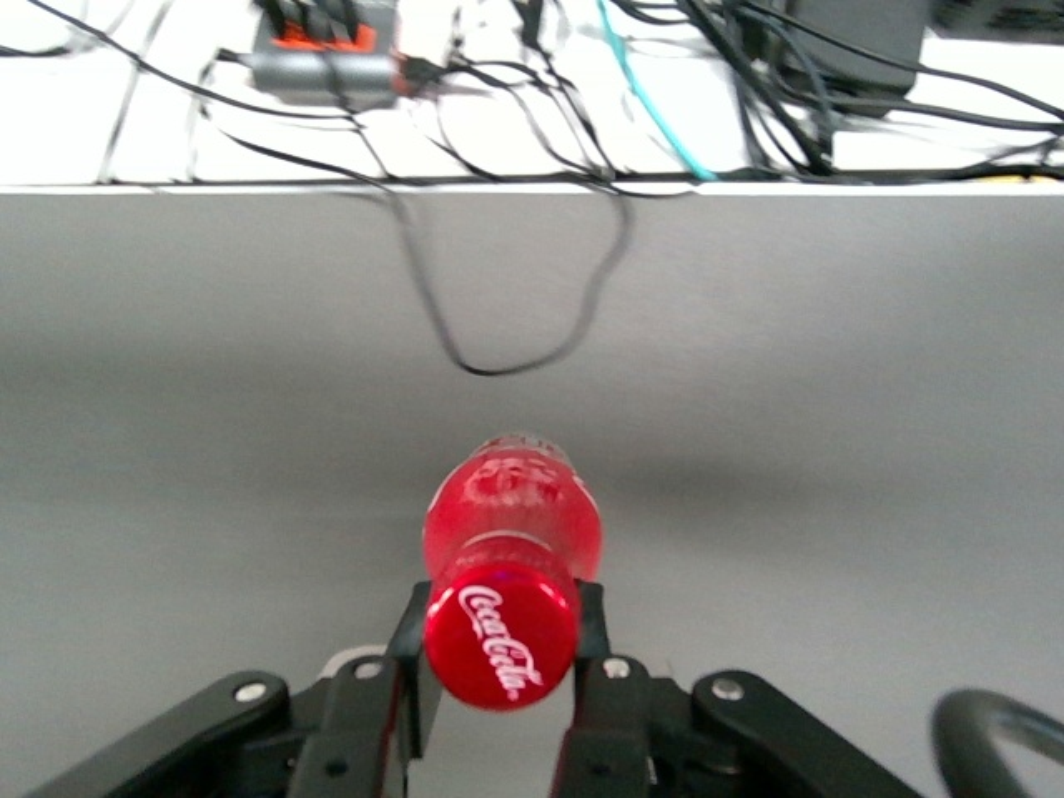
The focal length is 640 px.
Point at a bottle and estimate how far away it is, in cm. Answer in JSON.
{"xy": [511, 539], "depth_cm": 11.5}
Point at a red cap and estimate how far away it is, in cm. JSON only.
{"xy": [504, 607], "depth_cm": 10.3}
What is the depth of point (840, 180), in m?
0.406
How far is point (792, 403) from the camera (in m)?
0.393
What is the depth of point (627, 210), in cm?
40.3
